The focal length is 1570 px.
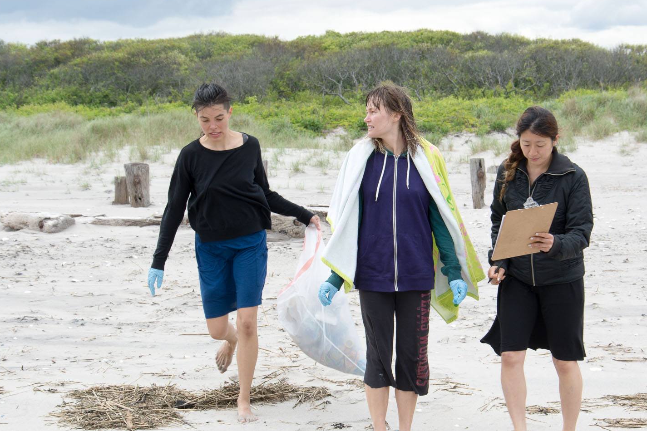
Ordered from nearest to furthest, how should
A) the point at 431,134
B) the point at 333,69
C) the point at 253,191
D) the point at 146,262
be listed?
the point at 253,191 < the point at 146,262 < the point at 431,134 < the point at 333,69

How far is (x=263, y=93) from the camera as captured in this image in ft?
190

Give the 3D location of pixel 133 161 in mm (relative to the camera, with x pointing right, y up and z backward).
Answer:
(-3828, 1094, -31791)

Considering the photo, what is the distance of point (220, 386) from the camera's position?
975cm

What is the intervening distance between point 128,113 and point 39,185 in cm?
2432

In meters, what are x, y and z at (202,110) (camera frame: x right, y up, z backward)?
(-0.63, 0.55, -8.18)

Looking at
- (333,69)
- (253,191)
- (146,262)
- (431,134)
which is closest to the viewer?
(253,191)

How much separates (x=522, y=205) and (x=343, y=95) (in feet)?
166

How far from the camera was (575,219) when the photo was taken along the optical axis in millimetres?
6977

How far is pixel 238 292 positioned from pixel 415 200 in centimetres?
166

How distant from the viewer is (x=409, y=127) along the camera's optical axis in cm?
725

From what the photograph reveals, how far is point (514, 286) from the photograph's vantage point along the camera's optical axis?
7.21 meters

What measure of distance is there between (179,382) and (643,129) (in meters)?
24.8

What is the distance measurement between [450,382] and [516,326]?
8.65ft

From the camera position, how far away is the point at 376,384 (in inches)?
291

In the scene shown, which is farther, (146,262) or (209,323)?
(146,262)

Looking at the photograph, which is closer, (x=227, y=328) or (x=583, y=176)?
(x=583, y=176)

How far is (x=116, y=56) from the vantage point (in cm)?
7146

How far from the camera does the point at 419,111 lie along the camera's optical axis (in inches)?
1640

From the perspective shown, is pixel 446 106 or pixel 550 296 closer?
pixel 550 296

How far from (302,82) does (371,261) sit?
52903mm

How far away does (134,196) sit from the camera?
23.2 metres

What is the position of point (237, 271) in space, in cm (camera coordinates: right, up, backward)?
(-46, -30, -844)
